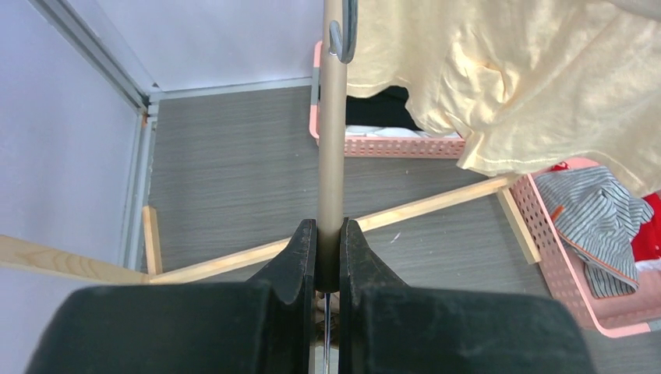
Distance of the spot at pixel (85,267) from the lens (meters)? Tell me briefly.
It's about 0.380 m away.
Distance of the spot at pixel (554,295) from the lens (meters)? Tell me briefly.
It's about 0.510 m away.
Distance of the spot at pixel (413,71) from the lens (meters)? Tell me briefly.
It's about 0.339 m away.
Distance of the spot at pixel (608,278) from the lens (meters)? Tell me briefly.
It's about 0.504 m away.
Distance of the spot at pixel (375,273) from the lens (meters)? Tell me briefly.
It's about 0.086 m away.
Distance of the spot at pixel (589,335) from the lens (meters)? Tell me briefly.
It's about 0.500 m away.
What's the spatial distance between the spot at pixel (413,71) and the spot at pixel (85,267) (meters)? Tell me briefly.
Looks like 0.421 m.
